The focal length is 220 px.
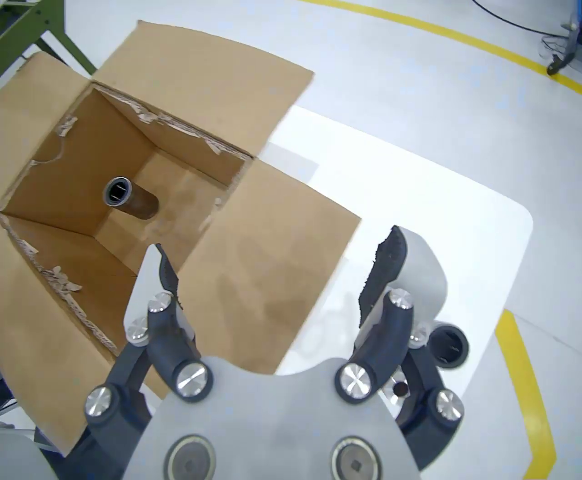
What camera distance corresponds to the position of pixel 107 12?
190.5 centimetres

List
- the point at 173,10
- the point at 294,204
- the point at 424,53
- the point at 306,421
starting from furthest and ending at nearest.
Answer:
the point at 173,10 → the point at 424,53 → the point at 294,204 → the point at 306,421

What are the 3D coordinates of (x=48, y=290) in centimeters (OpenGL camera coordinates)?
(-24.8, -6.3, -21.4)

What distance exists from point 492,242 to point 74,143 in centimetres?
64.8

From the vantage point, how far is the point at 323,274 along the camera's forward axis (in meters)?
0.18

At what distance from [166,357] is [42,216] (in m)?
0.42

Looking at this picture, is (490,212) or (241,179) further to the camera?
(490,212)

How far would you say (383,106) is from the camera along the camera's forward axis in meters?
1.10

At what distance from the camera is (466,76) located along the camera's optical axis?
41.75 inches

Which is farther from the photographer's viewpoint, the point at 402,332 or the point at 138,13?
the point at 138,13

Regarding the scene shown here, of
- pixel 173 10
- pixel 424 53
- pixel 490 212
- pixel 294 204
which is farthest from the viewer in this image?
pixel 173 10

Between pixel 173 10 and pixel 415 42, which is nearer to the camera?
pixel 415 42

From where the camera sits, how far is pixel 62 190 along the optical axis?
0.33 meters

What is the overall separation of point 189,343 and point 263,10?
2148 mm

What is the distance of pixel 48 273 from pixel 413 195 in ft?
1.65

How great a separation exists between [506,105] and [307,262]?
5.141 ft

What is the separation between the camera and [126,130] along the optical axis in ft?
1.21

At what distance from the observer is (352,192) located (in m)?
0.36

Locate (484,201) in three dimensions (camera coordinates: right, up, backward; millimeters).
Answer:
(318, 48, -316)

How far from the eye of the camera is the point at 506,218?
0.991 feet

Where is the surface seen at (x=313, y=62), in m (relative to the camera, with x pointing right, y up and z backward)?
(0.193, 1.012, -1.246)

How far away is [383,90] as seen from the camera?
112.0 centimetres

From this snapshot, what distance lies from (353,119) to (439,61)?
25.28 inches
